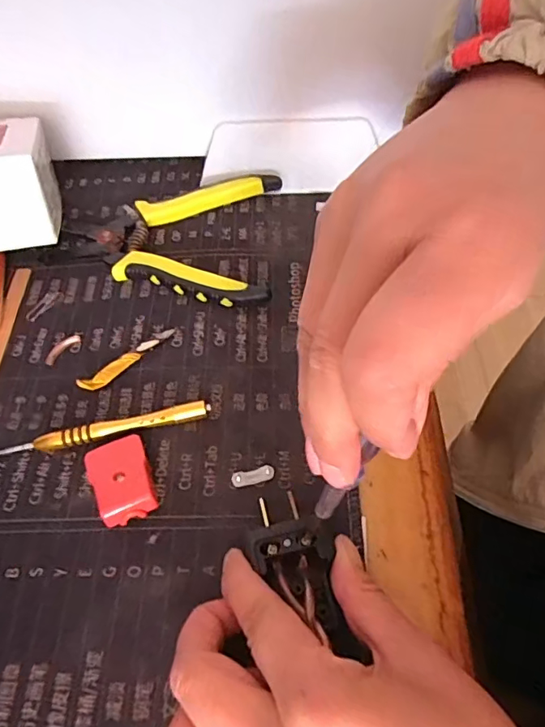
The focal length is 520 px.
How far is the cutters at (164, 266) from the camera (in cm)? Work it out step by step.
Opposite edges: (66, 230), (279, 190)
True size ≈ 14.8 cm
Apparent size = √((279 − 66)² + (230 − 190)²) = 217 px
Depth = focal length × true size ÷ apparent size = 520 × 14.8 ÷ 217 = 35.5 cm
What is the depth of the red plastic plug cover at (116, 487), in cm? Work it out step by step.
Opposite edges: (109, 442), (134, 519)
True size ≈ 4.0 cm
Apparent size = √((134 − 109)² + (519 − 442)²) = 81 px
Depth = focal length × true size ÷ apparent size = 520 × 4.0 ÷ 81 = 25.7 cm
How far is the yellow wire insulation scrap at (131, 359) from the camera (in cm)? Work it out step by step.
Opposite edges: (79, 388), (175, 332)
True size ≈ 6.4 cm
Apparent size = √((175 − 79)² + (388 − 332)²) = 111 px
Depth = focal length × true size ÷ apparent size = 520 × 6.4 ÷ 111 = 30.0 cm
